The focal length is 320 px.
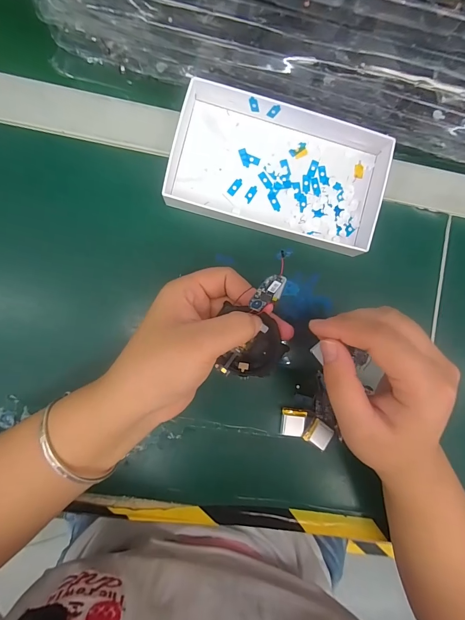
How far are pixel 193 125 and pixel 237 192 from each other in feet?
0.223

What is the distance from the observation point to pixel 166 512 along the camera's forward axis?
0.883ft

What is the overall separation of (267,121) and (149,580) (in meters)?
0.385

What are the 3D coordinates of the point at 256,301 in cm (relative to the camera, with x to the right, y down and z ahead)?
(1.6, -0.6, 20.8)

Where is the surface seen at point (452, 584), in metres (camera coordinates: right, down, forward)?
(0.152, 0.190, 0.224)

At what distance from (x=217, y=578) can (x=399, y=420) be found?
207 millimetres

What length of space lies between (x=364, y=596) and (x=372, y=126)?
0.662 m

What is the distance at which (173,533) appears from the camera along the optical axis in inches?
12.31

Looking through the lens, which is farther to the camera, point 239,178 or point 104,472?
point 239,178

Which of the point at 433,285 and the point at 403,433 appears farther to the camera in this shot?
the point at 433,285

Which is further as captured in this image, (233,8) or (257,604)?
(257,604)

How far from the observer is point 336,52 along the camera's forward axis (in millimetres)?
250

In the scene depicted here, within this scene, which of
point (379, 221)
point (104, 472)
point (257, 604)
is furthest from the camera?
point (379, 221)

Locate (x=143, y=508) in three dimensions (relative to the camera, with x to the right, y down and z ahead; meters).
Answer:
(-0.073, 0.164, 0.268)

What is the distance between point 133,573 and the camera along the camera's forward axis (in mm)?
250

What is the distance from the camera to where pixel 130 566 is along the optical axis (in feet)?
0.839

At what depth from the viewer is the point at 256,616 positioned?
0.234 meters

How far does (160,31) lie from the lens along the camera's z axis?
240mm

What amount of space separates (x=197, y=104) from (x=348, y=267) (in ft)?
0.638

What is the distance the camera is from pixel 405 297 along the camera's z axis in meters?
0.295

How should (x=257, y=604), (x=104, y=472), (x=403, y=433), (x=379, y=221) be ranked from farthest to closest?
(x=379, y=221) > (x=257, y=604) > (x=104, y=472) > (x=403, y=433)

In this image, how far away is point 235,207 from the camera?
282mm

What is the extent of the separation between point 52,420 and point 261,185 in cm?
23.9
